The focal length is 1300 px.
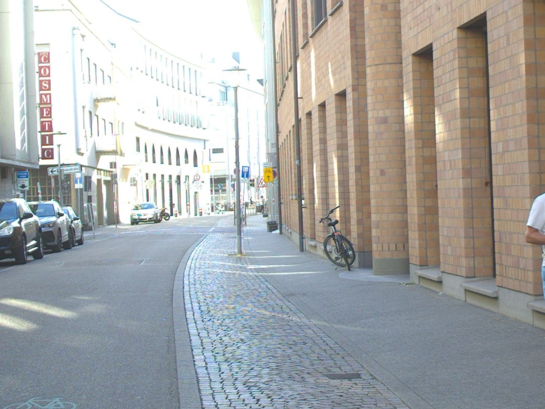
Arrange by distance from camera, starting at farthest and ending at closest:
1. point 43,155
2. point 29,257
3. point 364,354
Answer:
point 43,155, point 29,257, point 364,354

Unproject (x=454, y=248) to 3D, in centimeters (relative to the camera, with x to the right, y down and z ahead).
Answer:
(246, 59, 1757)

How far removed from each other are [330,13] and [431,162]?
1110cm

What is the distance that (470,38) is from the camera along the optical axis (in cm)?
1638

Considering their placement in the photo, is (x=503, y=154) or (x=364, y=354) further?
(x=503, y=154)

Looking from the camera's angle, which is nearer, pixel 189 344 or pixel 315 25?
pixel 189 344

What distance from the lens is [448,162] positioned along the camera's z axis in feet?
63.6

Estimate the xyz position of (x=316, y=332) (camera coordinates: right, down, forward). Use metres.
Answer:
(0.49, 1.42, 14.55)

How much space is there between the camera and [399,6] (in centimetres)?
2186

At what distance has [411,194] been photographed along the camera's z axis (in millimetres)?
21883

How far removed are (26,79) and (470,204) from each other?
36804mm

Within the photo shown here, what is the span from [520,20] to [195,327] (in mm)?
5059

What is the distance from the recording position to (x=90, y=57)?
69352mm

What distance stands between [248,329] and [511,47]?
431 cm

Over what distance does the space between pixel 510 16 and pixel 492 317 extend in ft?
11.0

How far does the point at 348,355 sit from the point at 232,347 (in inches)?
53.1

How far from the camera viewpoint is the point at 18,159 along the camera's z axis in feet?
159

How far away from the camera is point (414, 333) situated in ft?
45.5

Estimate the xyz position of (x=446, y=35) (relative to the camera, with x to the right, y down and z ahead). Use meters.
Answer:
(2.35, -2.28, 17.62)

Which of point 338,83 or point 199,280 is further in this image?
point 338,83

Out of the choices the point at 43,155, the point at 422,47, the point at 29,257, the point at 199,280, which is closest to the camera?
the point at 422,47

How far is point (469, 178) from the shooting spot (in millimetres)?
16564

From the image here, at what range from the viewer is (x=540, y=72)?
1339 centimetres
